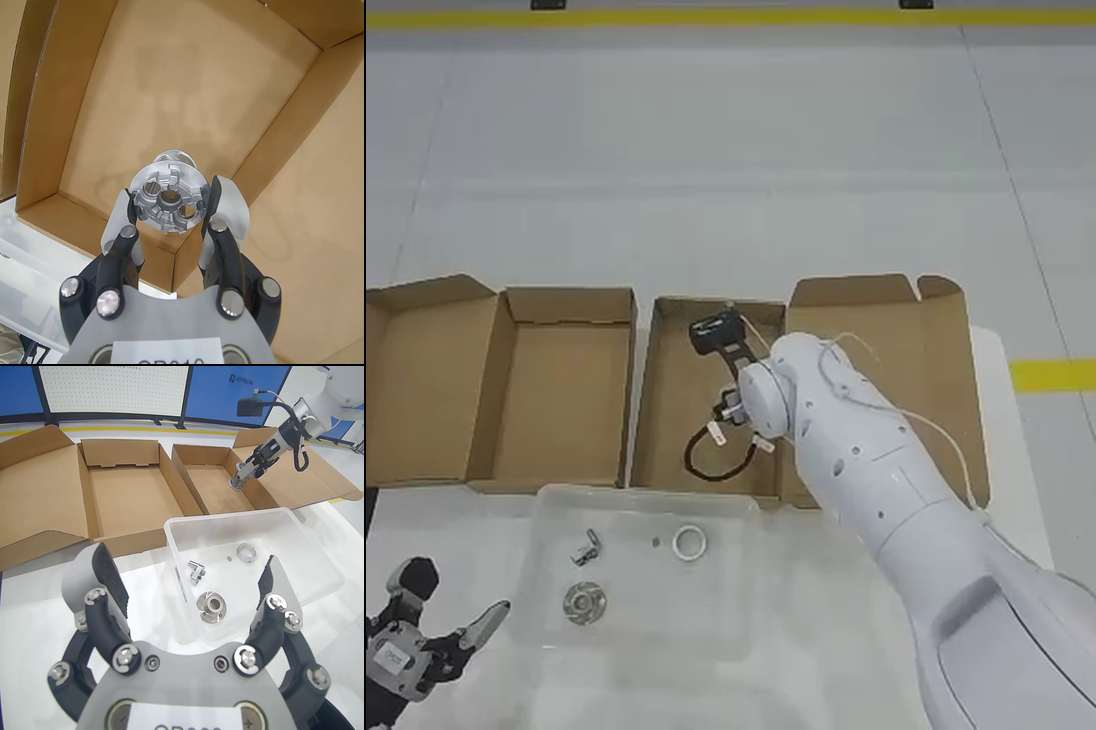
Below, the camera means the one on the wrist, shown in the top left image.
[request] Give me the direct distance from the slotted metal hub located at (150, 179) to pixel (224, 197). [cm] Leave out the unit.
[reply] 4.9
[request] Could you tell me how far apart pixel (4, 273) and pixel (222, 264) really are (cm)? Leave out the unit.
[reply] 50.8
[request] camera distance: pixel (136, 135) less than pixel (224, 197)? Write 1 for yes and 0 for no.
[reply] 0
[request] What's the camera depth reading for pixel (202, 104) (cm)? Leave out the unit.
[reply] 18.8
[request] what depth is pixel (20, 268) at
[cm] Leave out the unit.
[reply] 31.8
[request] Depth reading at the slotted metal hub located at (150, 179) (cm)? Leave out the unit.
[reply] 11.1
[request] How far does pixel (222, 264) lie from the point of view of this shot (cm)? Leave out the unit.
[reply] 7.2
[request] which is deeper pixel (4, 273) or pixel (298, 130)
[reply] pixel (4, 273)
